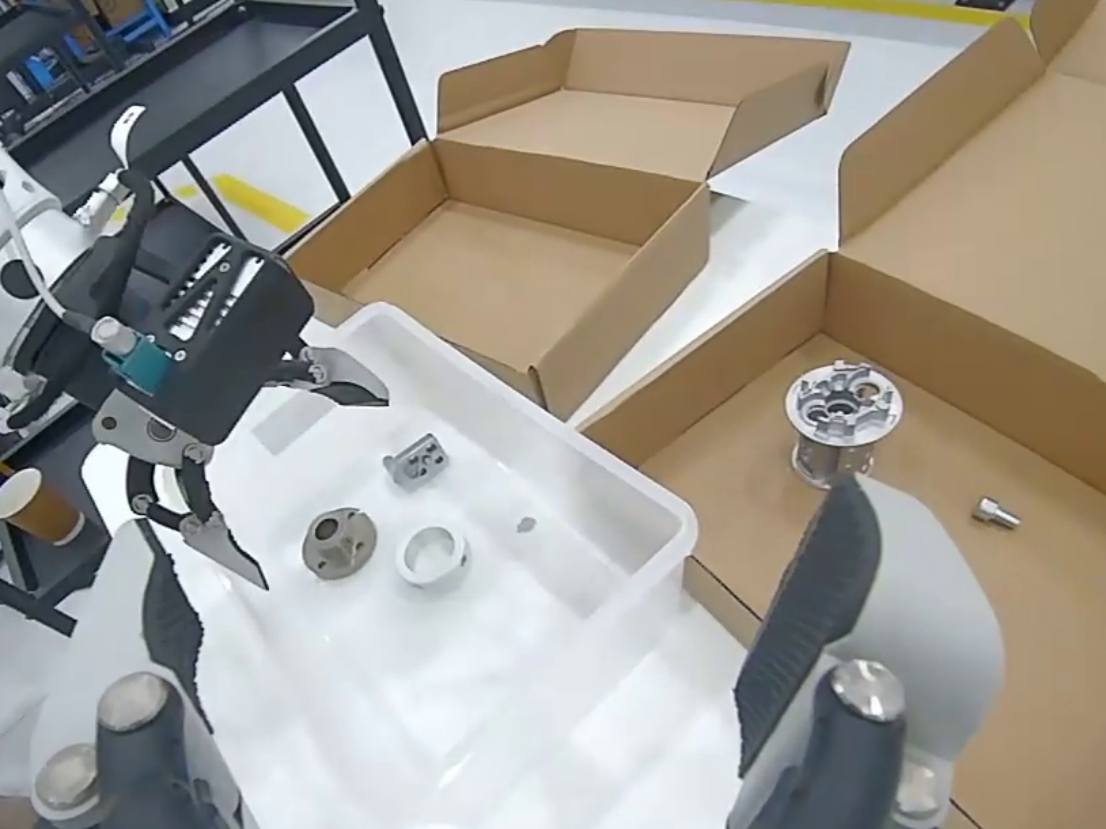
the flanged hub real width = 52mm
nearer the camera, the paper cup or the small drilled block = the small drilled block
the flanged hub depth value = 449mm
